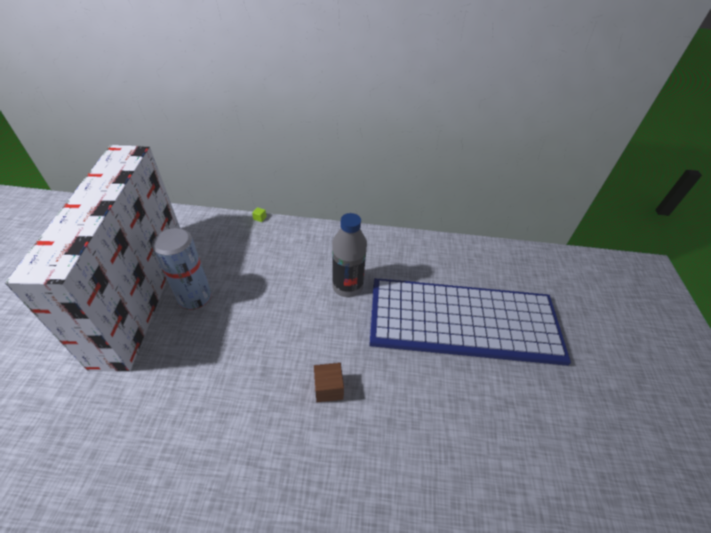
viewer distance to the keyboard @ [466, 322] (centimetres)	62.6
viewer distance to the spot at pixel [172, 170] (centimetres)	116.3
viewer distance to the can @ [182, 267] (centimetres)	56.5
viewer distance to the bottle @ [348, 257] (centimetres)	59.8
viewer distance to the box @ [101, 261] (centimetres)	48.9
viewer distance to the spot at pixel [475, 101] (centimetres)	92.5
